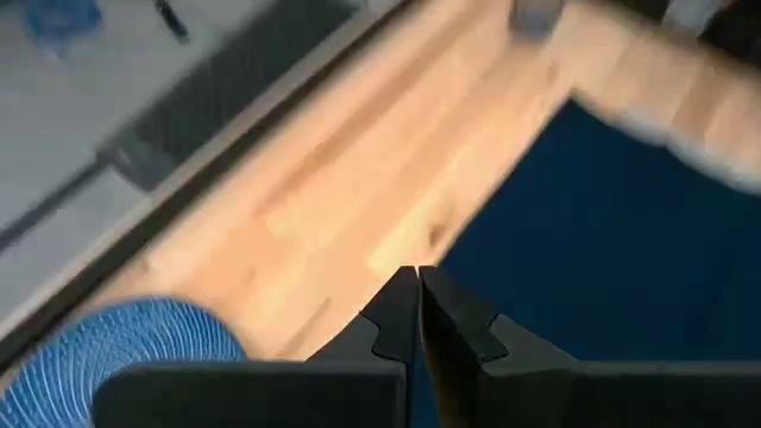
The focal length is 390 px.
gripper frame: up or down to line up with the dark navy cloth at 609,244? Down
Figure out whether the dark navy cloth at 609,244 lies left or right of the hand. Right
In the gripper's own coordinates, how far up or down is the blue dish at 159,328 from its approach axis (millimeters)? Down 146 mm
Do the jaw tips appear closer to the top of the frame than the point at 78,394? Yes
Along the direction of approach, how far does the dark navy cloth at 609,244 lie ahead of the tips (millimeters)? 241 mm
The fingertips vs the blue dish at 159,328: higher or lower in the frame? Higher
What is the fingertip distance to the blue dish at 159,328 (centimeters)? 30.7 cm
